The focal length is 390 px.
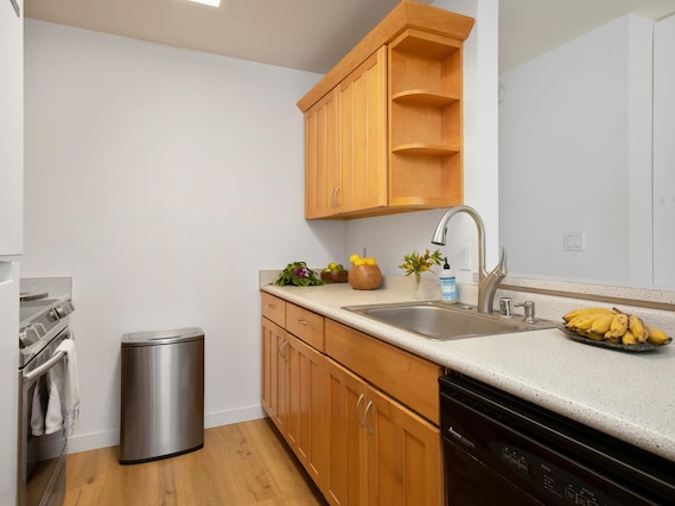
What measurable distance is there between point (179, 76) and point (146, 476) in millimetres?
2338

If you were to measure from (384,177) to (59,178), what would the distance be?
186cm

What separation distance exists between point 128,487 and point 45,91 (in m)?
2.19

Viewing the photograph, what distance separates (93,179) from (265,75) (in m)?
1.32

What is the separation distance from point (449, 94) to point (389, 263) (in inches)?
40.8

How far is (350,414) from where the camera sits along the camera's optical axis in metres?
1.39

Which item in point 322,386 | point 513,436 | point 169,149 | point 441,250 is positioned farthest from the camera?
point 169,149

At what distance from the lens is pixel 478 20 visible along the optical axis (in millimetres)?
1754

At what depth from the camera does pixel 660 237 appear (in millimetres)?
2050

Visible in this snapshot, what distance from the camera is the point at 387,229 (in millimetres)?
2485

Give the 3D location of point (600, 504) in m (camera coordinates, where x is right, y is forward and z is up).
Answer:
(0.40, 0.61, -0.39)

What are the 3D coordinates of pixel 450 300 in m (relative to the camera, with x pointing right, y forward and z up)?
(0.50, 1.73, -0.21)

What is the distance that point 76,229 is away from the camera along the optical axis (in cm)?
221

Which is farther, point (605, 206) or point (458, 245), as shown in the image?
point (605, 206)

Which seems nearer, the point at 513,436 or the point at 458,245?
the point at 513,436

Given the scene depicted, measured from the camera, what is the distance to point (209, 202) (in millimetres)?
2533

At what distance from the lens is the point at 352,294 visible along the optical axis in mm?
2098

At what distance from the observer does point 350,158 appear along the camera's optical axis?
83.6 inches

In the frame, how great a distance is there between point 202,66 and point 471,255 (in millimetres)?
2078

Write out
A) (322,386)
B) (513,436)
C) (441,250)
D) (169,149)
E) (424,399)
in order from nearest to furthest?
(513,436)
(424,399)
(322,386)
(441,250)
(169,149)

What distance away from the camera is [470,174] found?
180 centimetres

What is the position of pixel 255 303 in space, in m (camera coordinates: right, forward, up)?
(-0.57, 2.64, -0.35)

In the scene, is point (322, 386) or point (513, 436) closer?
point (513, 436)
